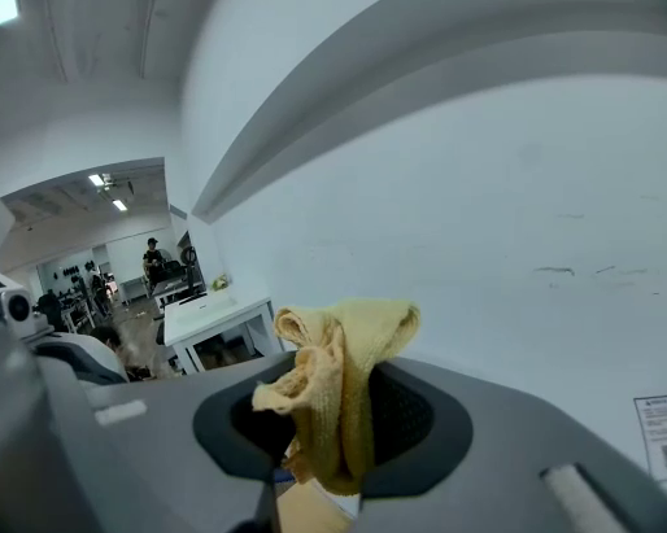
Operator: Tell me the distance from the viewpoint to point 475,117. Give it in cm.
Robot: 26.6 centimetres
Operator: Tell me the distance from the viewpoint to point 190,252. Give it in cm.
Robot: 174.2 centimetres
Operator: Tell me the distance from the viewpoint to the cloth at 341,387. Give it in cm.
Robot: 8.6 centimetres
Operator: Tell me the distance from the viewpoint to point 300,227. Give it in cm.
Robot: 73.6 centimetres
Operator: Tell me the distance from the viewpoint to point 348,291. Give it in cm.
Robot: 64.0 centimetres
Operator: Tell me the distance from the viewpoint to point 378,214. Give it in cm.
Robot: 48.7 centimetres
